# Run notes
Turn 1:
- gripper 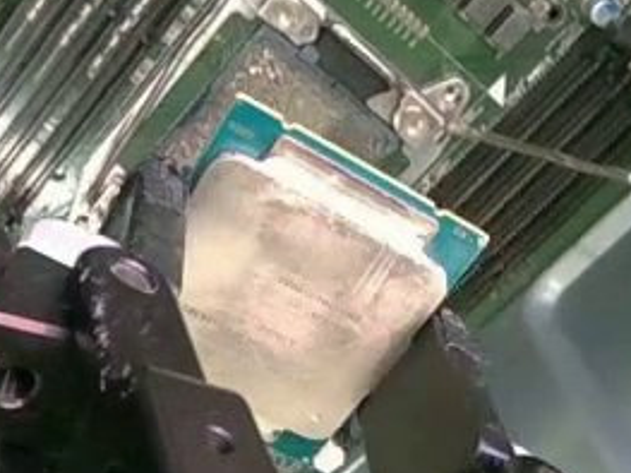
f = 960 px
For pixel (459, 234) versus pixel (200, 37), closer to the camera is pixel (459, 234).
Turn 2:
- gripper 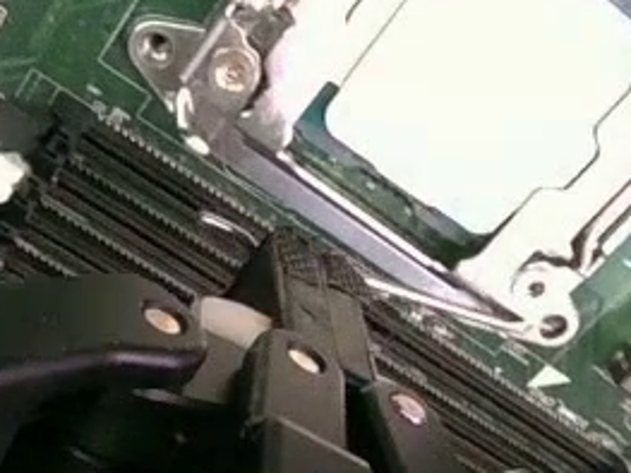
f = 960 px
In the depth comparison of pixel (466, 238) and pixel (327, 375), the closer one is pixel (327, 375).
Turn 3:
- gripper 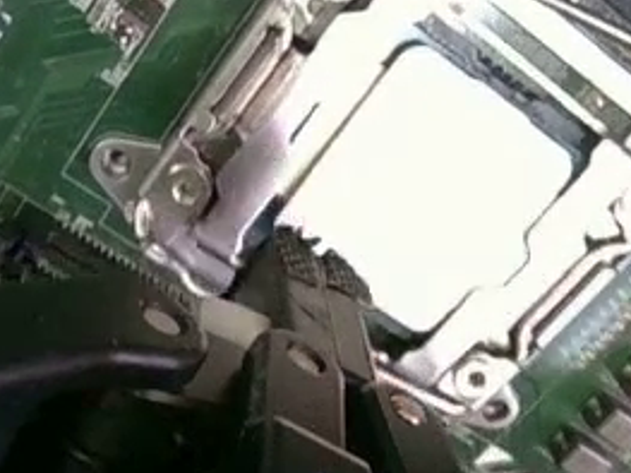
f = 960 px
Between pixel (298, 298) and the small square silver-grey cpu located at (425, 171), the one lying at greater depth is the small square silver-grey cpu located at (425, 171).
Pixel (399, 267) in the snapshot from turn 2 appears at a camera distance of 18 cm.
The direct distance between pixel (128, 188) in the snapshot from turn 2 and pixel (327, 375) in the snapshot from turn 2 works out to 7 cm.
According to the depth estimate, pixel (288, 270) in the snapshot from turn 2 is 15 cm from the camera.
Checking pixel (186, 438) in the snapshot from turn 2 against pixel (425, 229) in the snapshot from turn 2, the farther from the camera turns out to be pixel (425, 229) in the snapshot from turn 2.
